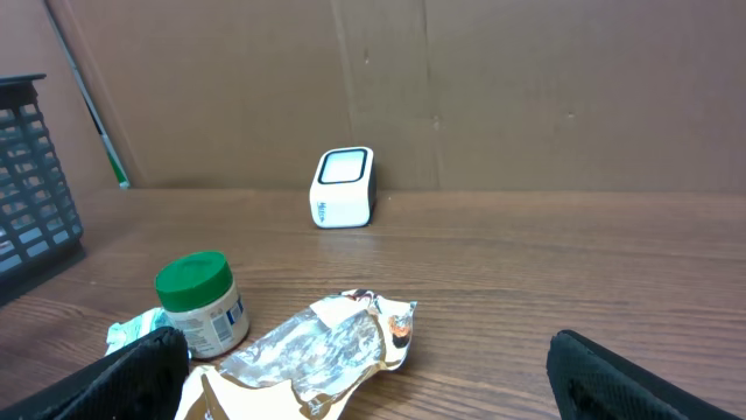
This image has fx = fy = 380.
Which way, and how far, should the hand shift sideways to be centered on the jar at <195, 285>?
Answer: From here, 15.4 centimetres to the left.
Measured only along the gripper's pointing direction, how far away from the fingertips is the jar at <195, 285>?
Answer: About 19.9 centimetres, forward only.
